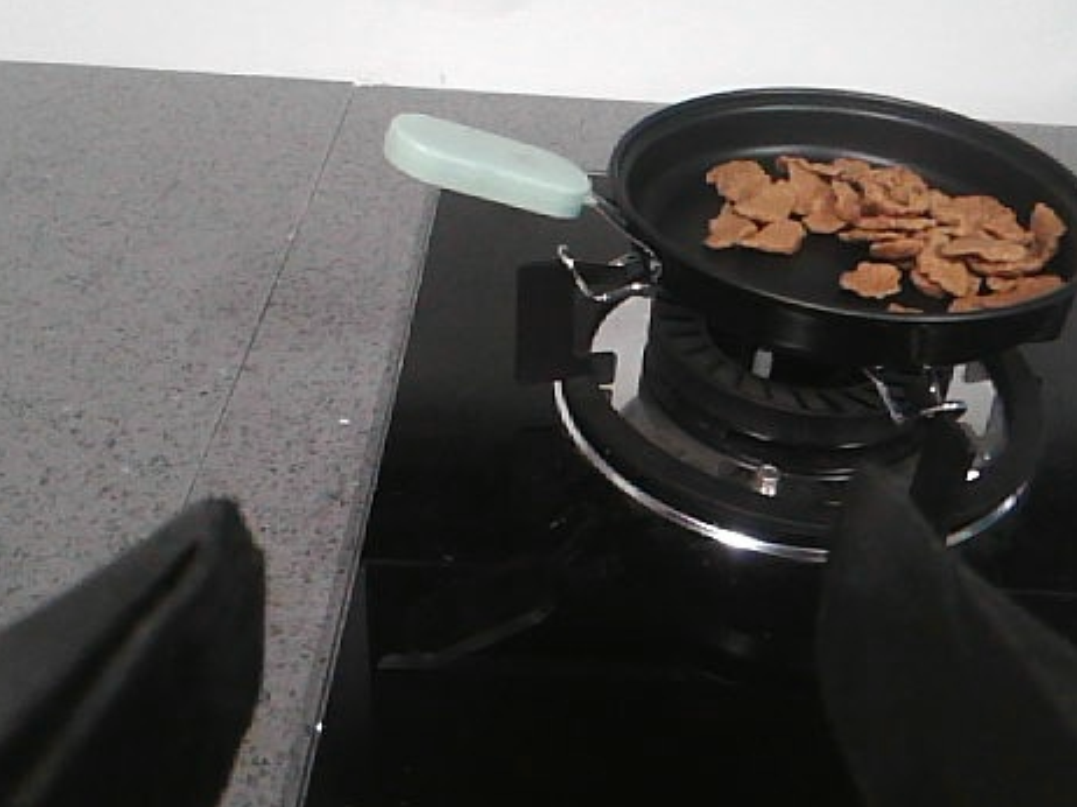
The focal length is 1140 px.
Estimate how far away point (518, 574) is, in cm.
35.3
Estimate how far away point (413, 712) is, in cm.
31.1
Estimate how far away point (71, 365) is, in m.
0.43
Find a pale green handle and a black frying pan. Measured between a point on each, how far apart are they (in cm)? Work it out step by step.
Pale green handle: pixel (446, 155), depth ≈ 32.9 cm
Black frying pan: pixel (772, 299), depth ≈ 32.9 cm
Gap across the image ≈ 10.3 cm
Depth gap = 32.9 - 32.9 = 0.0 cm
Total distance = sqrt(gap across the image^2 + depth gap^2) = sqrt(10.3^2 + 0.0^2) = 10.3 cm
